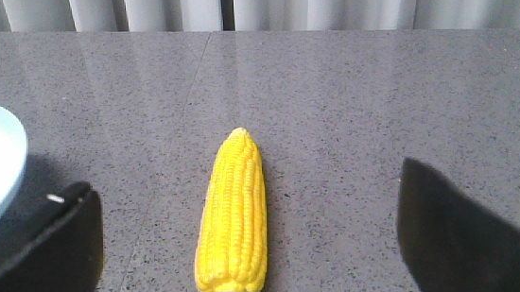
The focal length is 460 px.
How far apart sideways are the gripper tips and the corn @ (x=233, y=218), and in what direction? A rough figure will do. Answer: left by 12 millimetres
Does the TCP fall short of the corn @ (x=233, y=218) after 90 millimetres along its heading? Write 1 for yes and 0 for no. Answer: 1
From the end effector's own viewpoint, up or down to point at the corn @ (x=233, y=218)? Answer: down
